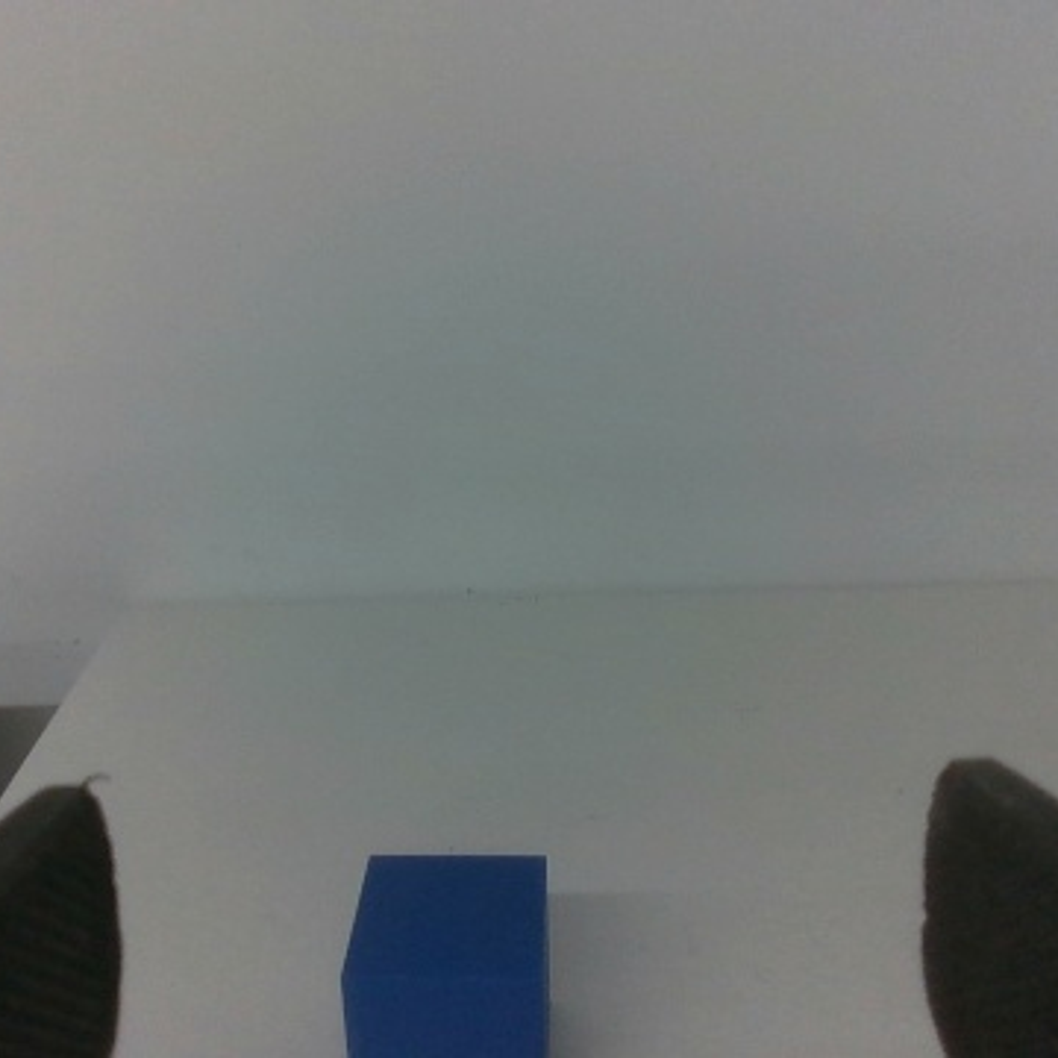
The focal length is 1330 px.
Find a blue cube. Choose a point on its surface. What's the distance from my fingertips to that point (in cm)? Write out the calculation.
Where the fingertips would meet: at (532, 855), depth ≈ 11.9 cm
Blue cube: at (451, 947), depth ≈ 34.6 cm
Forward = object depth - fingertip depth = 34.6 - 11.9 = 22.7 cm
Right of the fingertips ≈ -1.4 cm
Down from the fingertips ≈ 7.9 cm
Total distance = sqrt(forward^2 + right^2 + down^2) = sqrt(22.7^2 + (-1.4)^2 + 7.9^2) = 24.1 cm
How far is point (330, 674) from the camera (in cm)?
59.4
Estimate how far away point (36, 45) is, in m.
0.571
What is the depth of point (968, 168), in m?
0.578
